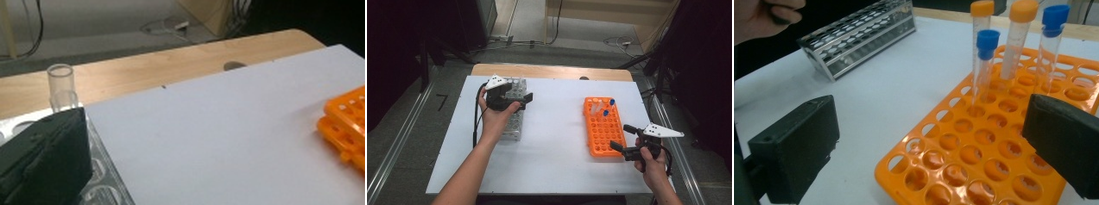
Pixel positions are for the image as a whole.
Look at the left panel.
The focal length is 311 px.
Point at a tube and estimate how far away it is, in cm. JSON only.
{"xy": [60, 88], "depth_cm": 19.5}
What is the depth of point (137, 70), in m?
0.435
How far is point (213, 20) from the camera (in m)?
1.977
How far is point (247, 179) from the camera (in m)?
0.304
